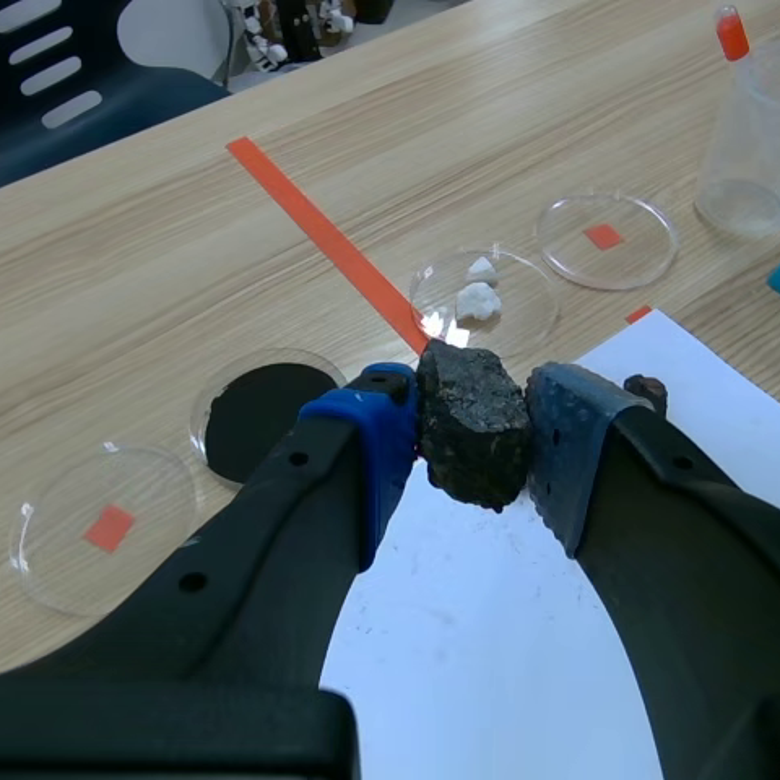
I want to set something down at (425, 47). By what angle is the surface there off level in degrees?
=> 0 degrees
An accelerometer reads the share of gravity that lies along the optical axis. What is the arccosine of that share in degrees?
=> 36 degrees
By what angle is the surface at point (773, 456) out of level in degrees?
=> 0 degrees
